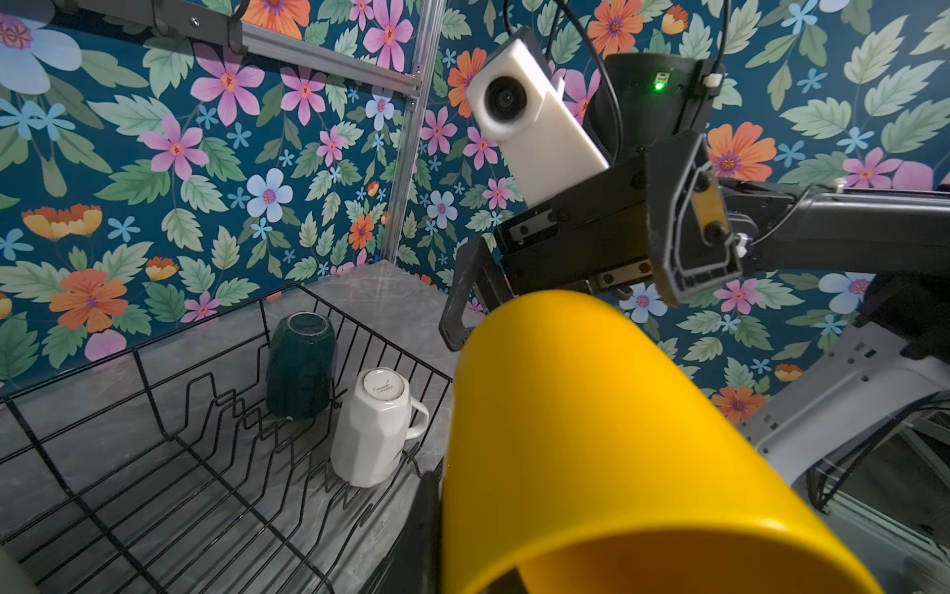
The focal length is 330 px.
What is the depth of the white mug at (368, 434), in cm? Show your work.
Real span ≈ 13.3 cm
Edge pixels: (339, 476), (407, 380)
Span in the image = √((407 - 339)² + (476 - 380)²) = 118 px
Distance from the camera = focal length × real span / span in the image = 330 × 13.3 / 118 = 37.2 cm
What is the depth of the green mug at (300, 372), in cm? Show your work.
Real span ≈ 13.0 cm
Edge pixels: (297, 418), (305, 311)
Span in the image = √((305 - 297)² + (418 - 311)²) = 107 px
Distance from the camera = focal length × real span / span in the image = 330 × 13.0 / 107 = 40.1 cm
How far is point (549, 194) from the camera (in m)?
0.194
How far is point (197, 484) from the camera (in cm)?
35.7
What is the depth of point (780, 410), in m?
0.359
